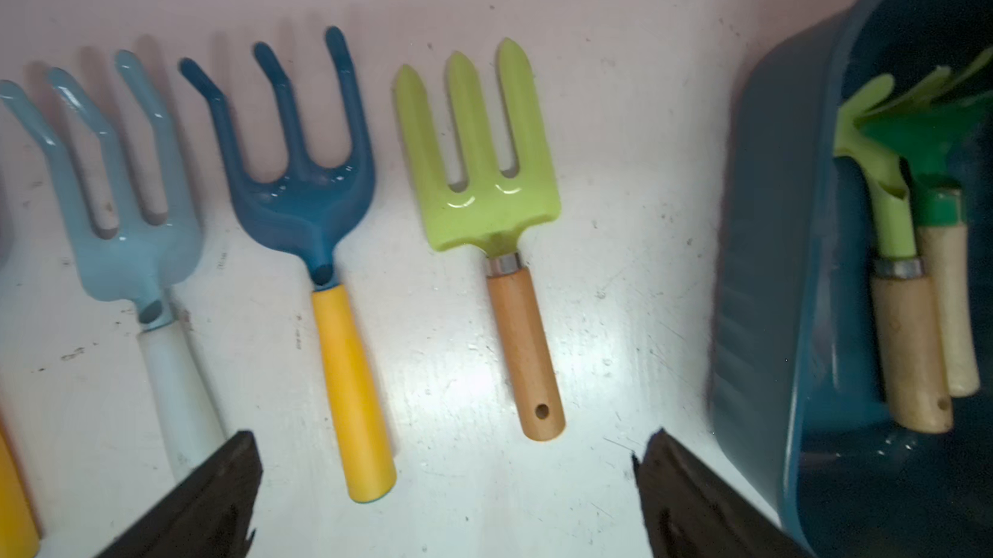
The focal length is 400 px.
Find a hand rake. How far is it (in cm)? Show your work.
Pixel: (131, 264)
Opposite edges: (82, 284), (201, 232)
Span in the image = sqrt((201 - 82)**2 + (284 - 232)**2) = 130 px
Physical span ~ 6.2 cm
Distance = focal length * physical span / span in the image = 400 * 6.2 / 130 = 19.1 cm
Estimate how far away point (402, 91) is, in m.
0.20
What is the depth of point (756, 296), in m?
0.18
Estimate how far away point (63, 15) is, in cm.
19.0
